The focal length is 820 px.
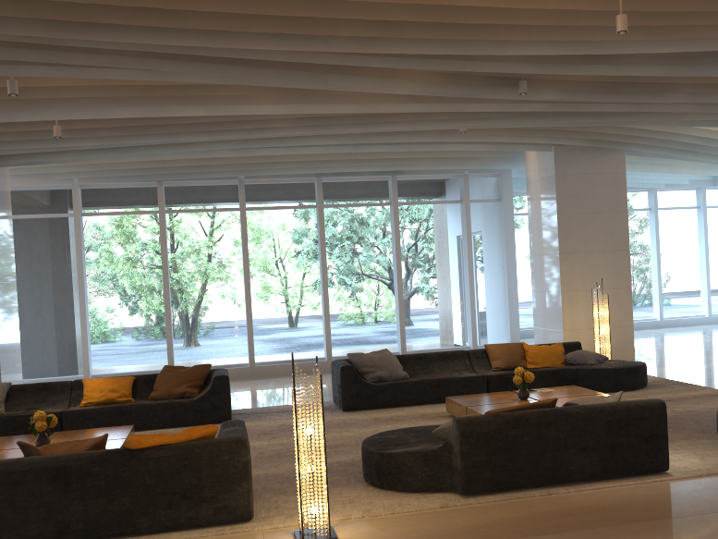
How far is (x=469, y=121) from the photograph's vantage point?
10395 mm

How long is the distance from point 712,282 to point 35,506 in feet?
62.3

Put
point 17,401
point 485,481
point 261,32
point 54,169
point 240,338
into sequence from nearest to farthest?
1. point 485,481
2. point 261,32
3. point 17,401
4. point 54,169
5. point 240,338

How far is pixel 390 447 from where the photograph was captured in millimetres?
6342

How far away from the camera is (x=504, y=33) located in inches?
273

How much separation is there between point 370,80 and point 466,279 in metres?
7.89

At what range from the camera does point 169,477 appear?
5476mm

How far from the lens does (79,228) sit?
14133 mm

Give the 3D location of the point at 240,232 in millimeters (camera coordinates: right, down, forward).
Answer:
(-2103, -656, 14806)

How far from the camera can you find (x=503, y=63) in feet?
25.3

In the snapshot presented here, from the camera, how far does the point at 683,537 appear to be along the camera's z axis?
15.4 feet

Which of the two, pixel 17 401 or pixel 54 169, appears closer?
pixel 17 401

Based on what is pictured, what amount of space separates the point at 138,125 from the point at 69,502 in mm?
5966

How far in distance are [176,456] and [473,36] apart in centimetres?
410

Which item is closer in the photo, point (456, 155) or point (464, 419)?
point (464, 419)

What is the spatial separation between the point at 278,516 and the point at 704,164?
14722 mm

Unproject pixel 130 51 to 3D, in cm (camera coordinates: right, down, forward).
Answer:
(-189, -181, 700)

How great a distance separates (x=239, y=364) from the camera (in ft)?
48.1

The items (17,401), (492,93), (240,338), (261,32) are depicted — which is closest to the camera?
(261,32)

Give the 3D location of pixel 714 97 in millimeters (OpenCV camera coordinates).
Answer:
(4198, -2030, 9512)

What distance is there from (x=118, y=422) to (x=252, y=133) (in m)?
3.85

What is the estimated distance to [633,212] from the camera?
2029 cm

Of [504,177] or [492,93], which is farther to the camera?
[504,177]
